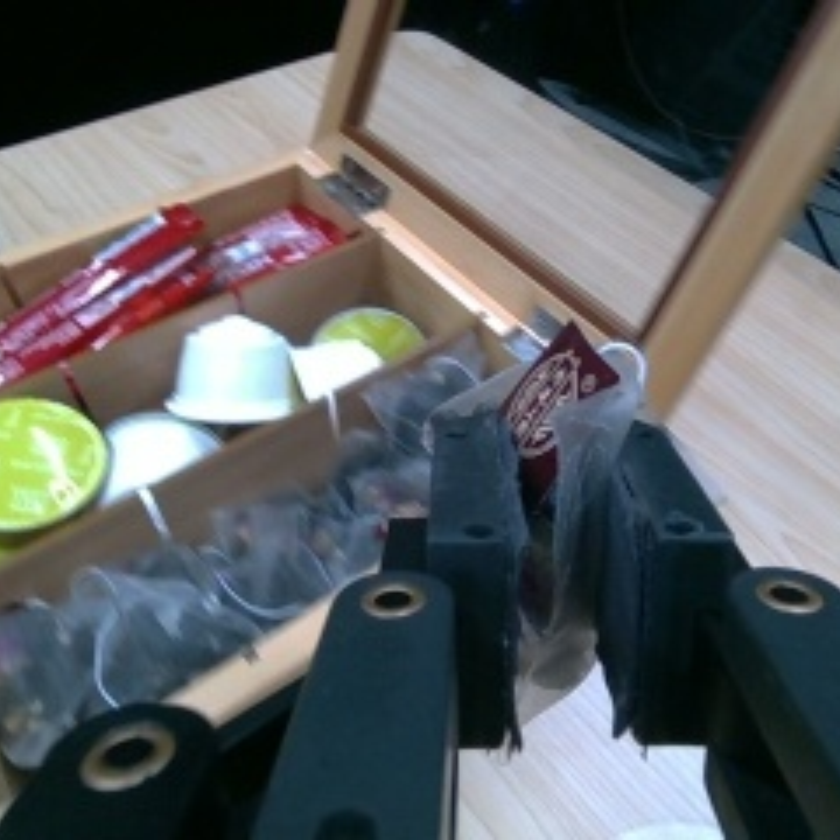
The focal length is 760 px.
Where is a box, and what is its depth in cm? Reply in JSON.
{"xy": [432, 260], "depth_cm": 32.0}
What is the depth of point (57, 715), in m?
0.20
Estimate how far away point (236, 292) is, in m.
0.30
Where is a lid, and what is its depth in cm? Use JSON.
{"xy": [12, 460], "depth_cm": 24.7}
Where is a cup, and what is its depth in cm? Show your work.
Position in the image: (236, 376)
Endpoints: (180, 369), (292, 369)
Apparent size = 292 − 180 = 112 px
Physical size ≈ 4.1 cm
Depth = focal length × physical size / apparent size = 760 × 4.1 / 112 = 27.8 cm
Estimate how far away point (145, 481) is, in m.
0.26
